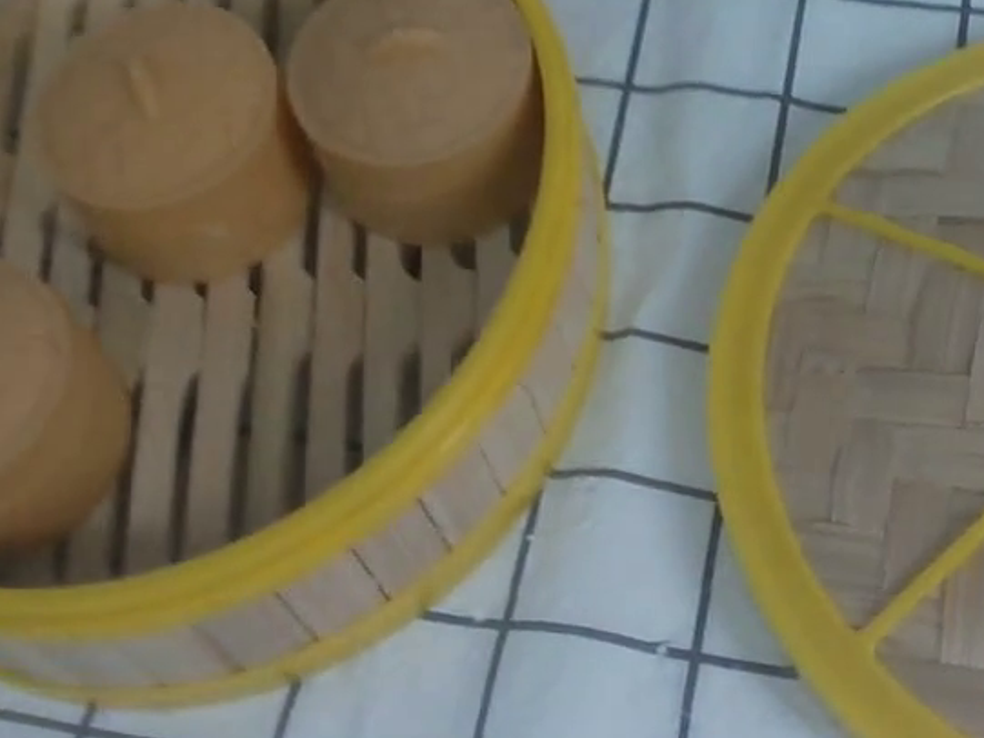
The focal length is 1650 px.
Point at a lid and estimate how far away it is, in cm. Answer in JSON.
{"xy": [160, 95], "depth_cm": 41.5}
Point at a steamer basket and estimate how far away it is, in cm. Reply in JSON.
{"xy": [362, 380], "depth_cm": 40.9}
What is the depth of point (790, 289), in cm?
42.4
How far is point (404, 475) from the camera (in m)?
0.370
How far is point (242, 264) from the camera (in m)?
0.431
